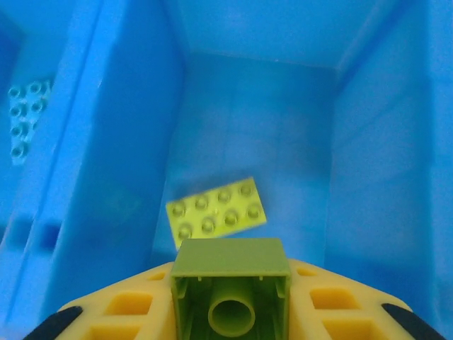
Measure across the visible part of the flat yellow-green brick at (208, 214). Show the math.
Real span ≈ 6.4 cm
Endpoints: (170, 226), (260, 200)
Span in the image = √((260 - 170)² + (226 - 200)²) = 94 px
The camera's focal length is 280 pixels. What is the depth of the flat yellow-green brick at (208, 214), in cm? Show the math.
Distance from the camera = focal length × real span / span in the image = 280 × 6.4 / 94 = 19.1 cm
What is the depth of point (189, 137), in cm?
22.1
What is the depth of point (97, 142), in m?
0.12
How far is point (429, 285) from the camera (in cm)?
9.5
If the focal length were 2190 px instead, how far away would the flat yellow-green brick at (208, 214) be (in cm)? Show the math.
Distance from the camera = focal length × real span / span in the image = 2190 × 6.4 / 94 = 149.1 cm
